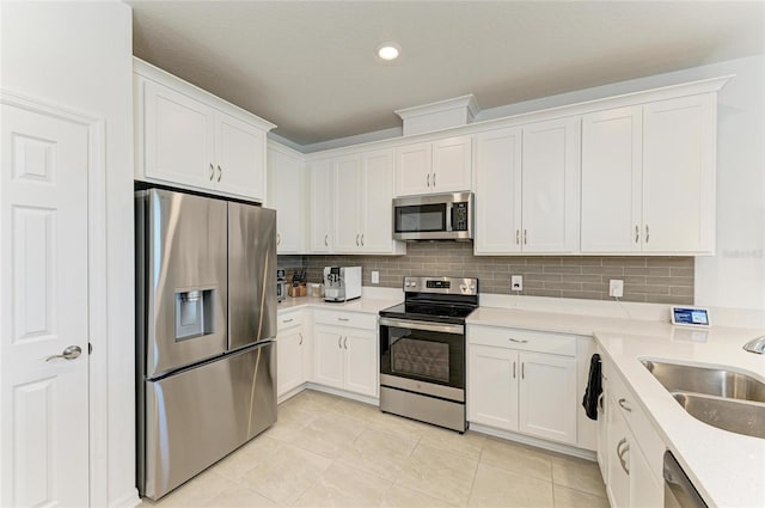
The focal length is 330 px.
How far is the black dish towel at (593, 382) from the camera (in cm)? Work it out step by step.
Edge pixels: (599, 355), (588, 418)
Actual span ~ 37.4 cm
Span in the image = sqrt((599 - 588)**2 + (418 - 355)**2) = 64 px
Distance from the camera = focal length * actual span / span in the image = 330 * 37.4 / 64 = 192.8 cm
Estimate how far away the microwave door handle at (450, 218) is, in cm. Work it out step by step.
Edge pixels: (450, 202), (450, 231)
Actual span ~ 23.6 cm
Span in the image = 231 - 202 = 29 px
Distance from the camera = focal length * actual span / span in the image = 330 * 23.6 / 29 = 268.6 cm
